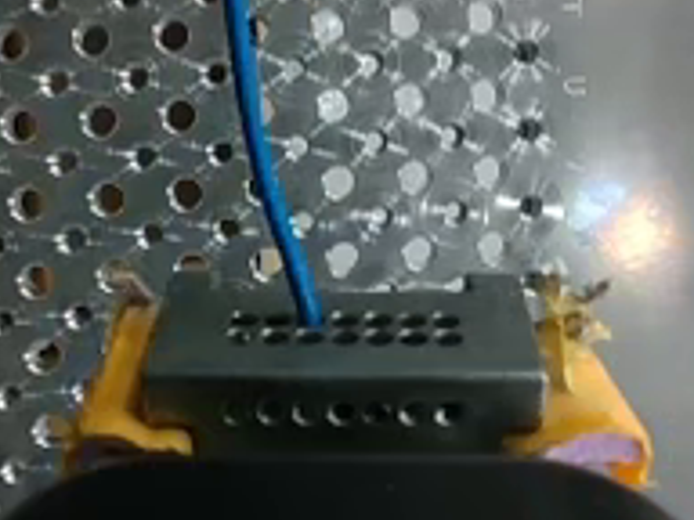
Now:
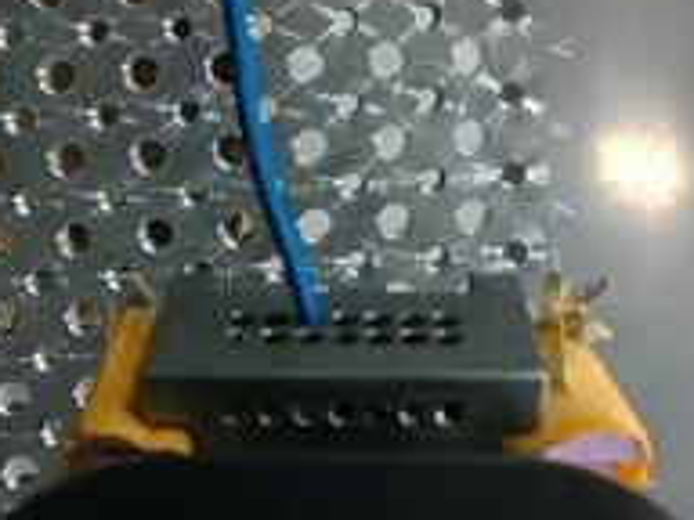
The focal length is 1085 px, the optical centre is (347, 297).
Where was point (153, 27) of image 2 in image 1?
[190, 73]
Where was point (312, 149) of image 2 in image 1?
[340, 185]
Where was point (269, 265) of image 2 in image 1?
hidden
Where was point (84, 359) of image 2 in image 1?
hidden
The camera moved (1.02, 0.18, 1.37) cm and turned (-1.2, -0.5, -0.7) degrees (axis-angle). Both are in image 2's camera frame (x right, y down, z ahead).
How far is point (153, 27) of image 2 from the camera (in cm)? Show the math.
In image 1: (190, 73)
Lens distortion: small
Corrected for the turn = (190, 73) rotated by (1.2, 0.5, 0.7) degrees = (202, 48)
Disparity in x = 202 - 153 = 49 px
Pixels from centre = 202 - 347 = -145 px
Depth = (focal length · move right - pixels from centre · move ahead) / disparity = (1085 · 1.02 - (-145) · 1.37) / 49 = (1106.7 - (-198.65)) / 49 = 1305.35 / 49 = 26.6 cm
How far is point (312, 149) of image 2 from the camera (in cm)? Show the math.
In image 1: (340, 185)
Lens distortion: small
Corrected for the turn = (340, 185) rotated by (1.2, 0.5, 0.7) degrees = (351, 162)
Disparity in x = 351 - 312 = 39 px
Pixels from centre = 351 - 347 = 4 px
Depth = (focal length · move right - pixels from centre · move ahead) / disparity = (1085 · 1.02 - 4 · 1.37) / 39 = (1106.7 - 5.48) / 39 = 1101.22 / 39 = 28.2 cm
